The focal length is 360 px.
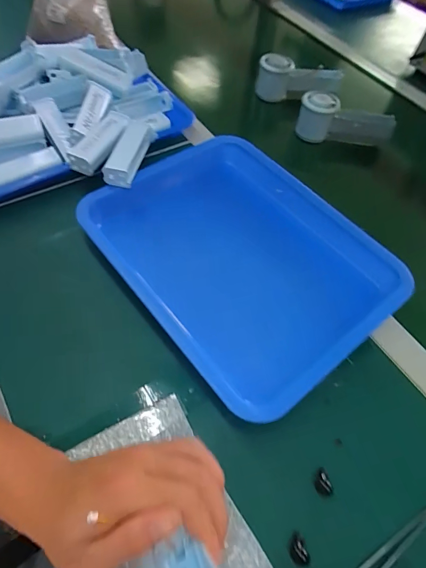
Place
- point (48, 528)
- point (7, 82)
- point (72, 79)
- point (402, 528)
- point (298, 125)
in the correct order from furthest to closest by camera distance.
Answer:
point (298, 125), point (72, 79), point (7, 82), point (402, 528), point (48, 528)

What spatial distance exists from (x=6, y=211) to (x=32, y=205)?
0.105 feet

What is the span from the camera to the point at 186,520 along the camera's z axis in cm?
22.2

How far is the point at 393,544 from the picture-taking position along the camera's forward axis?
288 mm

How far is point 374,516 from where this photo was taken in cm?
30.1

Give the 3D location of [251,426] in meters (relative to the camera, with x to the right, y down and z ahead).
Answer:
(0.035, 0.132, 0.335)

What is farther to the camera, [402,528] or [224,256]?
[224,256]

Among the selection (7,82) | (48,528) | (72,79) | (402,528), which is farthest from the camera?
(72,79)

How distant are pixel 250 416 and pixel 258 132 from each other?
1.988ft

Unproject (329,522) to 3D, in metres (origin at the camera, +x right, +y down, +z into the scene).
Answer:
(0.096, 0.195, 0.296)

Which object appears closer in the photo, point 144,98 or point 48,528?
point 48,528

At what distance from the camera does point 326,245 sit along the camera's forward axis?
480 mm

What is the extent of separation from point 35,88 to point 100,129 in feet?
0.43

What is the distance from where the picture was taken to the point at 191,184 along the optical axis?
1.662 feet

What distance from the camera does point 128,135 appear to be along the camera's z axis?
0.47 meters

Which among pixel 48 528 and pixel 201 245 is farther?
pixel 201 245

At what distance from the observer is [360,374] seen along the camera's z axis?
0.37 meters

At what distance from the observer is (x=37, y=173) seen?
468 mm

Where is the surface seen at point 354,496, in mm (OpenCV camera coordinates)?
(121, 181, 309)

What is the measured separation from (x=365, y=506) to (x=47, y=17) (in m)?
0.80

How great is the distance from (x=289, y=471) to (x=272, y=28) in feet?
3.43

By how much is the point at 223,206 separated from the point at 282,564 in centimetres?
42.1

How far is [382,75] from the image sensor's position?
805 mm
